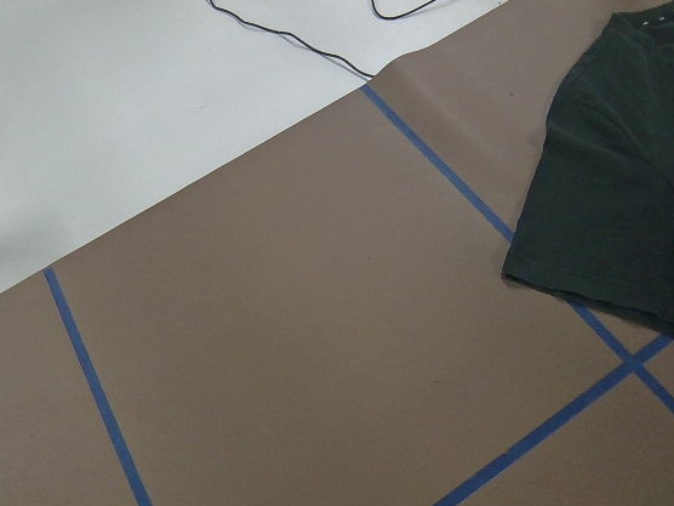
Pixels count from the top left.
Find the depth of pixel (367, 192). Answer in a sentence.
The depth is 589 mm.

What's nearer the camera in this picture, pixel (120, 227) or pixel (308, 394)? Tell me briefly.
Pixel (308, 394), I think.

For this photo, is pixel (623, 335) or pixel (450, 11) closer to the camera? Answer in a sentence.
Pixel (623, 335) is nearer.

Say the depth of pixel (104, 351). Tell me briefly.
Approximately 536 mm.

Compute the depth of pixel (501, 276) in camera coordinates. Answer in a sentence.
That's 532 mm.

